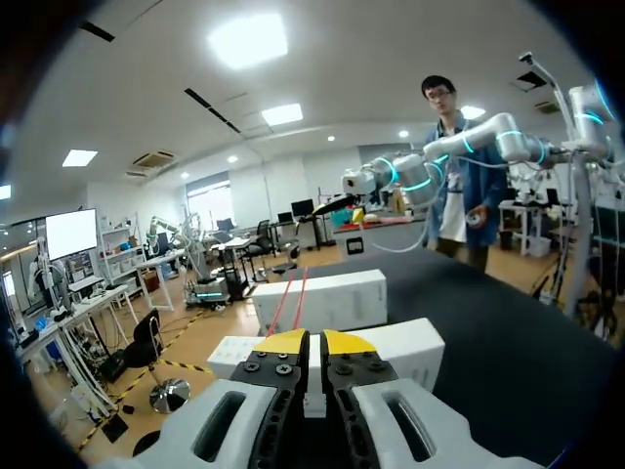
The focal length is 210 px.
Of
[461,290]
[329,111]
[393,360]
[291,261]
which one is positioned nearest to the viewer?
[393,360]

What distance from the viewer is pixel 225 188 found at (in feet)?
16.51

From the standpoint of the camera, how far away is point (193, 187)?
5069 millimetres

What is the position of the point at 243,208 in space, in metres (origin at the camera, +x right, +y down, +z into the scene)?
(-1.921, -0.863, 5.131)

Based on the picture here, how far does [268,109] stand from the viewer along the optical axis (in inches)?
102.59

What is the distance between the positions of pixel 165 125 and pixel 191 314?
262.3cm

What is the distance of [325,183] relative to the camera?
5.02 meters

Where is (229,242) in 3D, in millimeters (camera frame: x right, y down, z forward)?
(-1108, 15, 2470)

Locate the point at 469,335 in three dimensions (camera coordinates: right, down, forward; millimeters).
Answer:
(291, 180, 286)

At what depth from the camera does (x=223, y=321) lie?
6.608ft

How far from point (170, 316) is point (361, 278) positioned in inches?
112.23

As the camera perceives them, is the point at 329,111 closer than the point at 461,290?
No

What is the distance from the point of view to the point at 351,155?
4850mm

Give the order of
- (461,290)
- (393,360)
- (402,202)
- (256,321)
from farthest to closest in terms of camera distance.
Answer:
1. (402,202)
2. (256,321)
3. (461,290)
4. (393,360)

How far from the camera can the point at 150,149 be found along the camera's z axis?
2.39m

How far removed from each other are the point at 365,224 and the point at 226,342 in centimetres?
189.0

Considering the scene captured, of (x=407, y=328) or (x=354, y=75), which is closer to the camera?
(x=407, y=328)

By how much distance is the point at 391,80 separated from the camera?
2.09 meters

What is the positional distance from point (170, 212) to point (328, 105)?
485.2cm

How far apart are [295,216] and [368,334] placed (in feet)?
15.64

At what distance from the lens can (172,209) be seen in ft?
15.60

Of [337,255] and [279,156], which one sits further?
[279,156]

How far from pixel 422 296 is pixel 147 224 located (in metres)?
5.54
